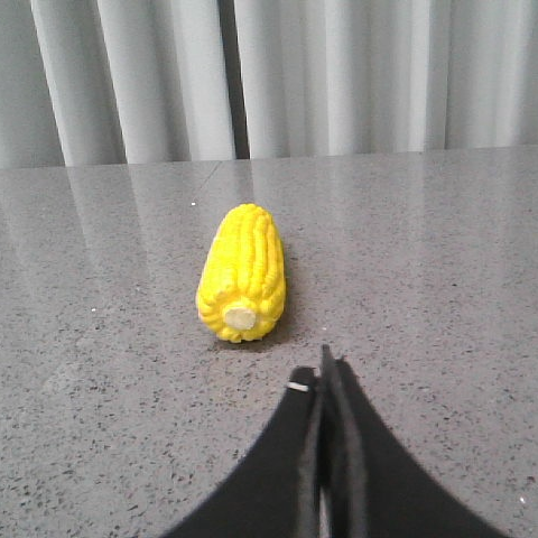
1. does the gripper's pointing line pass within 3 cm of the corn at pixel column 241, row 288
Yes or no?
No
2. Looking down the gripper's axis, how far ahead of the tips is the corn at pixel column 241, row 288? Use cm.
17.9 cm
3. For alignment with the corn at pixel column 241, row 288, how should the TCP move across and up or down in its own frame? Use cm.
4.4 cm left and 5.2 cm down
